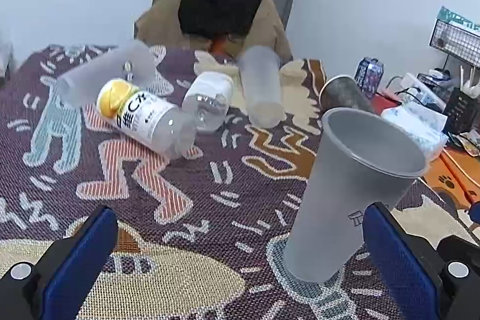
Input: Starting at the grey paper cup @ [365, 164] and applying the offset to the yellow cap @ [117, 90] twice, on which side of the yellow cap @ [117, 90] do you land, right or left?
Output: left
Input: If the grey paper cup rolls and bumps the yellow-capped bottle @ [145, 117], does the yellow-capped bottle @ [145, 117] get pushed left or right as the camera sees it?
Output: left
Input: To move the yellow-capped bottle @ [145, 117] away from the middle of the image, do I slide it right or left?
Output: left
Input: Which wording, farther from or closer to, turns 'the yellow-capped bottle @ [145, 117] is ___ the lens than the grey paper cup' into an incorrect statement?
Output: closer to
